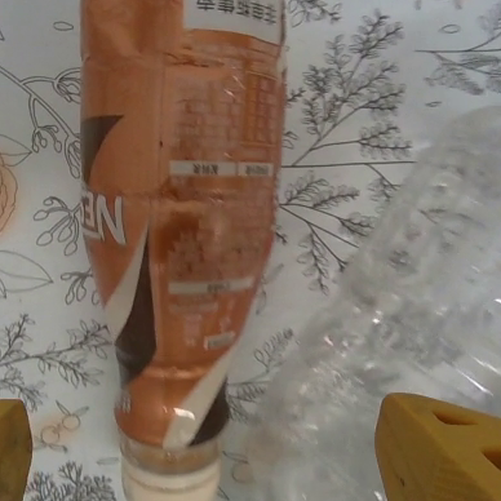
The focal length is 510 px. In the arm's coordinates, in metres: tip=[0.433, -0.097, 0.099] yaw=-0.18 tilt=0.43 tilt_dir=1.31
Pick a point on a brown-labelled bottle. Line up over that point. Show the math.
Brown-labelled bottle: pixel (186, 182)
Where the gripper would land: (198, 357)
Offset right in the picture ≈ -0.002 m
Offset up in the picture ≈ 0.046 m
Picture right, in the arm's axes = (cos(yaw), sin(yaw)) = (cos(-0.18), sin(-0.18)) = (0.984, -0.179)
Picture up, in the arm's axes = (-sin(yaw), cos(yaw)) = (0.179, 0.984)
Move = offset right · picture right + offset up · picture up = -0.002 · (0.984, -0.179) + 0.046 · (0.179, 0.984) = (0.006, 0.046) m
Target = tip + move = (0.433, -0.097) + (0.006, 0.046) = (0.439, -0.051) m
Distance to move = √(0.006² + 0.046²) = 0.046 m
Lined up to begin with (within 0.02 m)? 0.046 ≥ 0.02, so no
